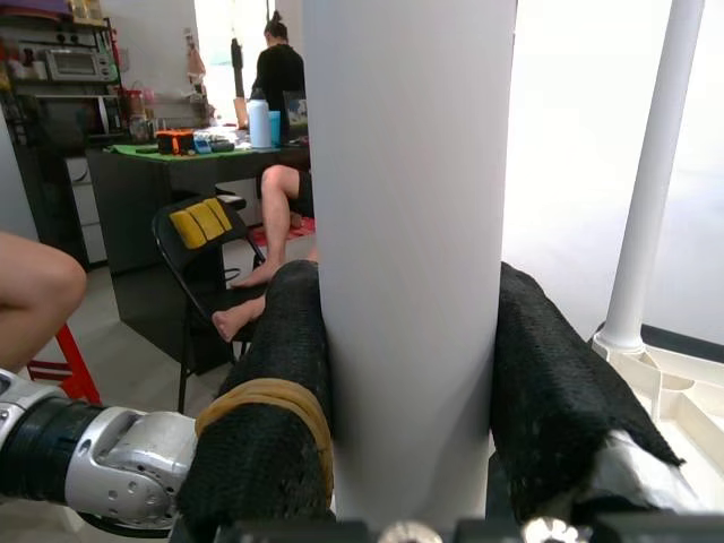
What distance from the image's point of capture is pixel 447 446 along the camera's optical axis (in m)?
0.075

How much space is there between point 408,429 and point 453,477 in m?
0.014

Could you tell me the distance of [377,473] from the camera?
0.257 feet

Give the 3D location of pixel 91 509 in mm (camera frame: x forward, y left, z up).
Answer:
(261, 153, -139)

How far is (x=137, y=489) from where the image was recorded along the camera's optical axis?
25.8cm

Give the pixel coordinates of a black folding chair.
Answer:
(209,248)

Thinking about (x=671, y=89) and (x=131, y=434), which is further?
(x=671, y=89)

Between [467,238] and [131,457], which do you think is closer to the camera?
[467,238]

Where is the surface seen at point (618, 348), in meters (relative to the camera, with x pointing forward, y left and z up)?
(0.529, -0.300, -0.097)

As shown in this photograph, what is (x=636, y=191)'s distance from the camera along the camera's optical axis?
496mm

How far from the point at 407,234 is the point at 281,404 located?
1.09 inches

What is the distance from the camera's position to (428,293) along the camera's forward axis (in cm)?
6.5

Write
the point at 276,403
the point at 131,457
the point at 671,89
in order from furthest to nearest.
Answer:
1. the point at 671,89
2. the point at 131,457
3. the point at 276,403

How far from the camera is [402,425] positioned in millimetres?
73

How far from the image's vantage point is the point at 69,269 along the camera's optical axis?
0.890 m

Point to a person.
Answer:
[276, 68]

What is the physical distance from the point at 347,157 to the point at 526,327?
0.038 m

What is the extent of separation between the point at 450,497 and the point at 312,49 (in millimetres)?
77

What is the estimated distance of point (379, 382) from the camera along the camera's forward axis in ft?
0.234

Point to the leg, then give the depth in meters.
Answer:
(406, 248), 0.062 meters
